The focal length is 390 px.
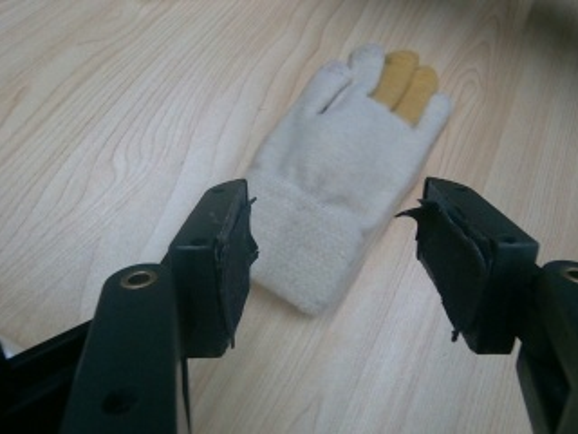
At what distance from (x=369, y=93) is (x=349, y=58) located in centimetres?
4.0

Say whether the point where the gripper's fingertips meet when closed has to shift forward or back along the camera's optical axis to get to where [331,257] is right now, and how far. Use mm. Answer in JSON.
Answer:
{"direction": "forward", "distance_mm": 102}

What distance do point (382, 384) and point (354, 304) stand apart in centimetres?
4.1

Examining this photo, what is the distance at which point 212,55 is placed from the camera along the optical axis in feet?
0.881

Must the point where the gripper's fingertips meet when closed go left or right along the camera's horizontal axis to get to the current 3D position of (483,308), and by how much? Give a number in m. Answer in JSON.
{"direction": "right", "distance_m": 0.030}

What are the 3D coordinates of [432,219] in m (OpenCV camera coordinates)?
(0.038, 0.001, 0.100)

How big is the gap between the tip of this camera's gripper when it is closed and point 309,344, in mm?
111

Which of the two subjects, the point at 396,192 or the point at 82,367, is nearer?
the point at 82,367

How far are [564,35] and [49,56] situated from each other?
0.406 meters

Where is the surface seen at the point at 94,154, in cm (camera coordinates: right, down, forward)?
(-10.9, -3.5, 22.6)

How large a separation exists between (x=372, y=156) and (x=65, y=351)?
0.205m

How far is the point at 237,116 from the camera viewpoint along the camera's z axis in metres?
0.249

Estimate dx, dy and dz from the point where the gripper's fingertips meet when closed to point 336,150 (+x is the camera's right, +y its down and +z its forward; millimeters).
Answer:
(19, -36, 132)

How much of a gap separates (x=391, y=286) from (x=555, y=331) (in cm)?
15.3

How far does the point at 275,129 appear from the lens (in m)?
0.239

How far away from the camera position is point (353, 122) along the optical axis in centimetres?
24.9

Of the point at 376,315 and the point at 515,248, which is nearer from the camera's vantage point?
the point at 515,248

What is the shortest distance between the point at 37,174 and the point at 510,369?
0.274 m

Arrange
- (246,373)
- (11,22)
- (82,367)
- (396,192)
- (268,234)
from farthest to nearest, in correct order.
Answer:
1. (11,22)
2. (396,192)
3. (268,234)
4. (246,373)
5. (82,367)

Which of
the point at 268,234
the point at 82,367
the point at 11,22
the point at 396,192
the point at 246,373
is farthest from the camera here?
the point at 11,22

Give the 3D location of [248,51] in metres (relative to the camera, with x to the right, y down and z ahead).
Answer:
(-0.028, -0.115, 0.274)

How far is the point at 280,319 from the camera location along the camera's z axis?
19.9 cm

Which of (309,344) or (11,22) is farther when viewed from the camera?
(11,22)

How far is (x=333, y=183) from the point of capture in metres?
0.232

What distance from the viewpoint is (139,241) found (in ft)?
0.681

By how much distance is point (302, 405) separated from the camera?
0.183 metres

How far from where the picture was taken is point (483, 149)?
10.37 inches
